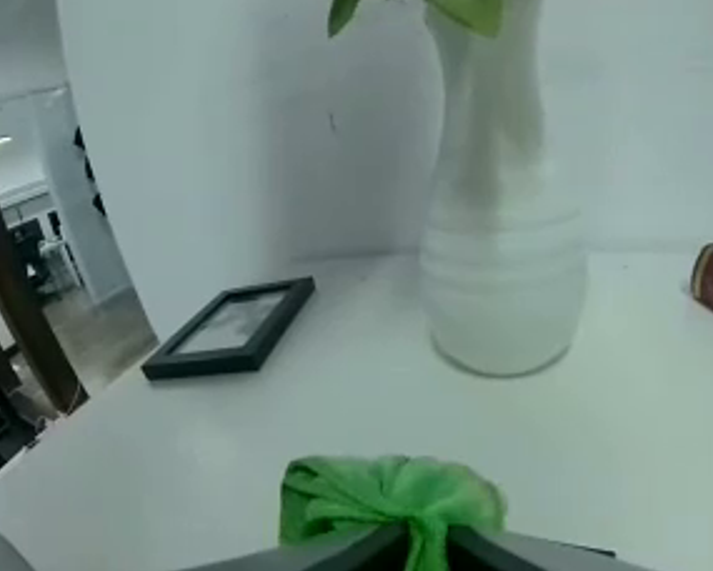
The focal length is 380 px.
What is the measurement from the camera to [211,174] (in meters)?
0.555

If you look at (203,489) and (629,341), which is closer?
(203,489)

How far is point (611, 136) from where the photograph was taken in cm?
31.4

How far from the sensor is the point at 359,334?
29.6 centimetres

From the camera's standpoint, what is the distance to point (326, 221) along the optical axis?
19.62 inches

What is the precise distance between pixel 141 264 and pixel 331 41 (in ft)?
1.789

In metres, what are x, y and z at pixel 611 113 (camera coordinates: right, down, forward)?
(0.238, -0.177, 0.307)

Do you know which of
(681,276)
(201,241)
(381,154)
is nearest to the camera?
(681,276)

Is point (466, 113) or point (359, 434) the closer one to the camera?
point (466, 113)

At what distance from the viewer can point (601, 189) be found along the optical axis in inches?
13.22

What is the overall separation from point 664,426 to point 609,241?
0.270 m

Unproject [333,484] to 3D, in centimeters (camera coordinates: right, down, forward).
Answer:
(-0.9, 6.4, 11.3)

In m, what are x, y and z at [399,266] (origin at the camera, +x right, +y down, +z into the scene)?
(0.047, -0.022, 0.422)

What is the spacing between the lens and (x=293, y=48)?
430 millimetres

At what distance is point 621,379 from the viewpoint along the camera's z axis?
0.576 feet

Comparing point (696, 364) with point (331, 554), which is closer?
point (331, 554)

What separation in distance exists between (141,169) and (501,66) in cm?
64.0

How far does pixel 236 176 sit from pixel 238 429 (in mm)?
409

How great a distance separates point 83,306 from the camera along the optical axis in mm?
3878

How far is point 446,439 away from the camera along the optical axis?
17.2 cm

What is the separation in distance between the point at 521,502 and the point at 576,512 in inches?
0.91

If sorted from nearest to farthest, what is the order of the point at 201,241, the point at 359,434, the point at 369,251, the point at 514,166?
the point at 514,166, the point at 359,434, the point at 369,251, the point at 201,241

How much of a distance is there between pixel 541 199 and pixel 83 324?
4.410 metres
